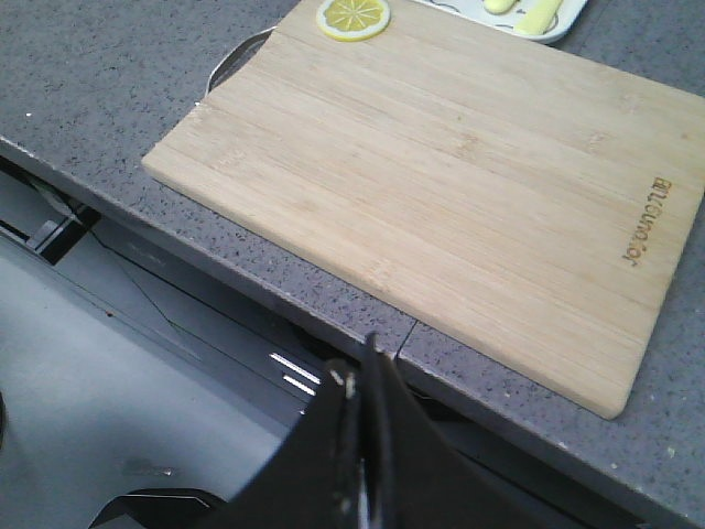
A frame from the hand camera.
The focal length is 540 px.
Q1. Of the spot at pixel (419,258) and the spot at pixel (475,92), which sits deeper in the scene?
A1. the spot at pixel (475,92)

Q2. Of the spot at pixel (351,169) and the spot at pixel (47,224), which sits deeper in the scene?
A2. the spot at pixel (47,224)

Q3. Of the spot at pixel (231,29) and the spot at pixel (272,303), which sits deeper in the scene?
A3. the spot at pixel (231,29)

Q4. what is distance of the spot at pixel (690,304) to the camera
Roughly is fine.
A4. 316 mm

Q5. Tell me the distance between the spot at pixel (231,29) and the spot at pixel (47,224). Roughly is fine.
A5. 347 mm

Q6. Tell me how far it is between the spot at pixel (351,169) and the spot at pixel (272,303). Roughly is fine.
A6. 102 mm

Q7. How far apart, point to point, are the spot at pixel (690,304) and the spot at pixel (475,92)? Roughly is fine.
A7. 194 mm

